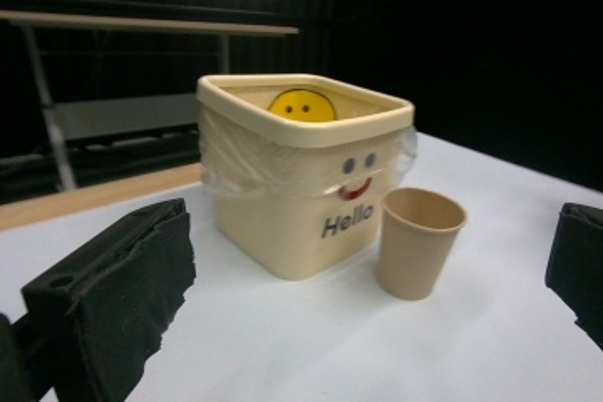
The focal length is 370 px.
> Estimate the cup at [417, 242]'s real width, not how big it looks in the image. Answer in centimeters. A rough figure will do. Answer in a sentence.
The span of the cup at [417, 242] from edge to edge is 6cm.
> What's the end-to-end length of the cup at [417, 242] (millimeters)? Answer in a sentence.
Along its longest axis, the cup at [417, 242] measures 101mm.
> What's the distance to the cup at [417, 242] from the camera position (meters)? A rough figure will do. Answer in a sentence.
Along the camera's viewing axis, the cup at [417, 242] is 0.28m out.
